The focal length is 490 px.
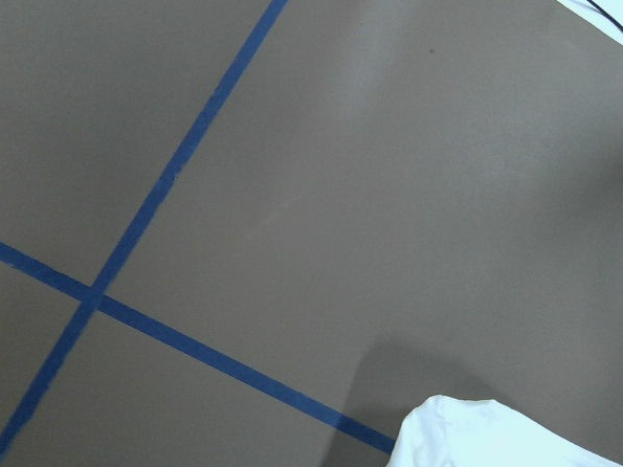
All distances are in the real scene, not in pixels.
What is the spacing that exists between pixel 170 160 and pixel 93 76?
75 mm

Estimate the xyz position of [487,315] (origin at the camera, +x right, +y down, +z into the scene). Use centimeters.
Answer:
(12.8, 6.0, 35.3)

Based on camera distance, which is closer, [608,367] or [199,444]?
[199,444]

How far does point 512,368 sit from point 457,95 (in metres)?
0.211

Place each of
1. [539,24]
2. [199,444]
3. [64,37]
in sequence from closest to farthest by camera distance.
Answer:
[199,444]
[64,37]
[539,24]

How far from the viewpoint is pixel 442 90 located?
383 millimetres

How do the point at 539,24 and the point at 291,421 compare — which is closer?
the point at 291,421

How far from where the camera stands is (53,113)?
1.030 feet

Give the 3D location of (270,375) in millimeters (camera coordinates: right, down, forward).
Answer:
(-26, 91, 311)

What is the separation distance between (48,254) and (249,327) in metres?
0.129

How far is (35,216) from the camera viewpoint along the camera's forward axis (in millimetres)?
299

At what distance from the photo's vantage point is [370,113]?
1.195 ft

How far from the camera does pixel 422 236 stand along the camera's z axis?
1.160ft

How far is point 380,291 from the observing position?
33.8cm

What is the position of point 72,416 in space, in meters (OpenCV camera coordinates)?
(-0.138, 0.106, 0.282)

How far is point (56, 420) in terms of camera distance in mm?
280

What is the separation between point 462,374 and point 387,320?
6.5cm

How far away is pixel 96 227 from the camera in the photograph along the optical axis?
305 mm

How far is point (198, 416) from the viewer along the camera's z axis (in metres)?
0.297

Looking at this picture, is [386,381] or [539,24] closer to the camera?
[386,381]

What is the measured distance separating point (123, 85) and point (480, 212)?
0.270 m

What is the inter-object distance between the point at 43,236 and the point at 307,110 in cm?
19.2

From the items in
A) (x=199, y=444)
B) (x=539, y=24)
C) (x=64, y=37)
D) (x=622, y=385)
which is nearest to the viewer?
(x=199, y=444)
